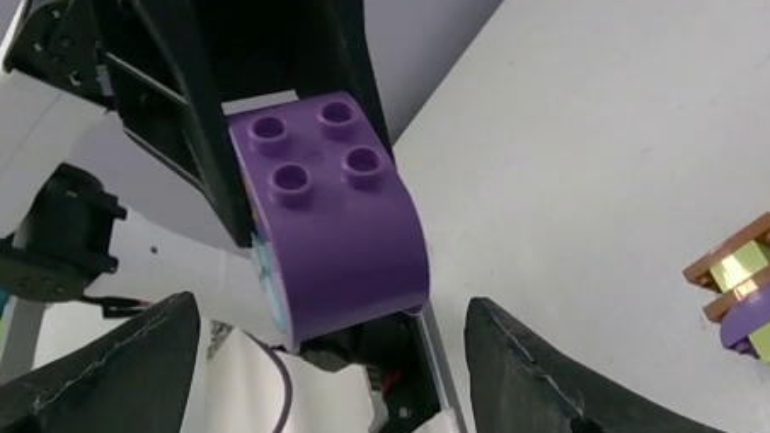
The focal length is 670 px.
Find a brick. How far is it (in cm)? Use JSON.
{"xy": [333, 217], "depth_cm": 13.7}
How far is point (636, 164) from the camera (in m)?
0.515
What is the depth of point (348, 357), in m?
0.669
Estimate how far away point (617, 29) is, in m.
0.568
